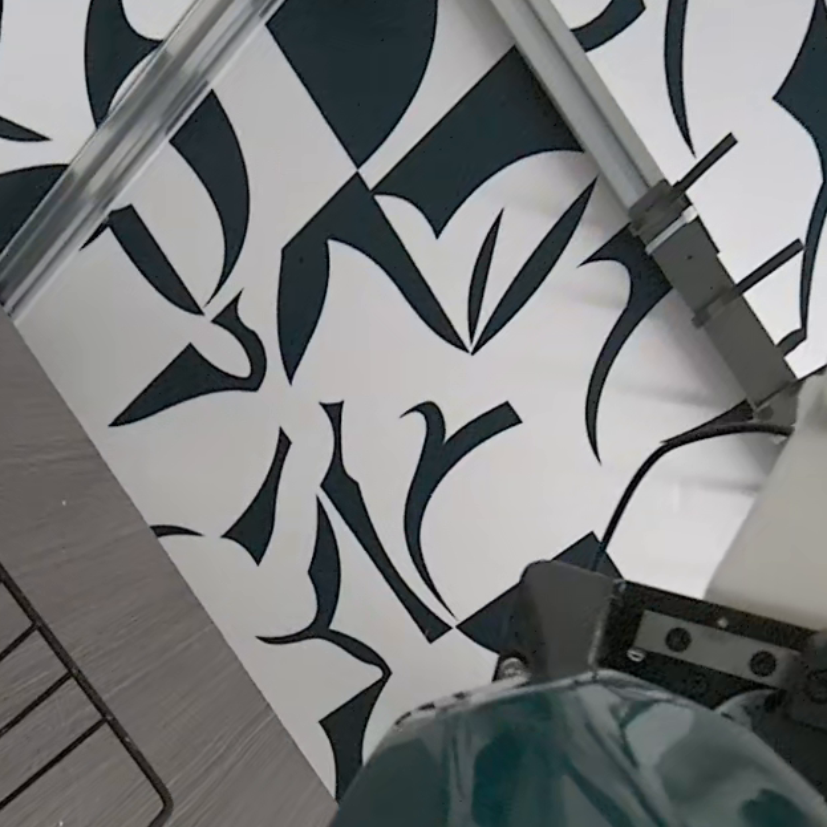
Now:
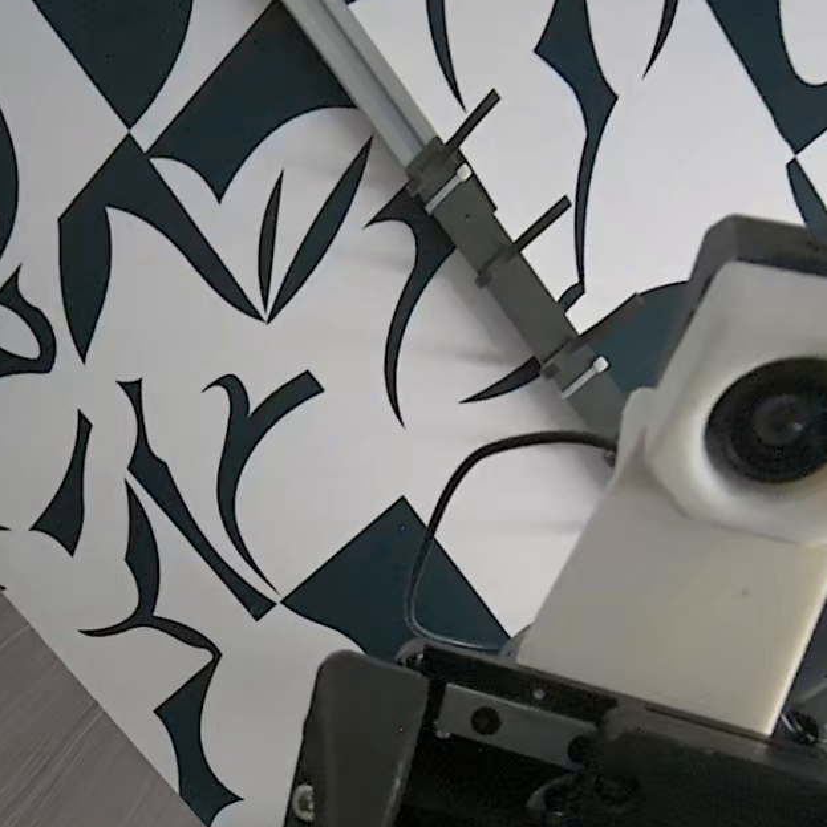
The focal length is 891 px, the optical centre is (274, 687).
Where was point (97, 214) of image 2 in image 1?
[319, 246]
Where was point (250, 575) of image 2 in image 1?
[428, 597]
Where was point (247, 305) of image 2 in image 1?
[454, 337]
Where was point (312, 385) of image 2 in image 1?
[510, 416]
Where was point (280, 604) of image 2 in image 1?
[455, 629]
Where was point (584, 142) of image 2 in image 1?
[820, 188]
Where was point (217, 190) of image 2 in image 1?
[435, 226]
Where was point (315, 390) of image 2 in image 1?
[512, 421]
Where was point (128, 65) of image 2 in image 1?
[363, 109]
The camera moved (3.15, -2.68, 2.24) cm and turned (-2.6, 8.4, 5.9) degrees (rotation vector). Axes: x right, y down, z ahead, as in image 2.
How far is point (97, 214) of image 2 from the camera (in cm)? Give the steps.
Match in image 1: (319, 246)
Lens distortion: small, but non-square pixels can throw off triangulation
Depth by eye ≈ 69.5 cm
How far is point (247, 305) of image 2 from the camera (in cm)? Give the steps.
Match in image 1: (454, 337)
Lens distortion: small, but non-square pixels can throw off triangulation
Depth by eye ≈ 69.7 cm
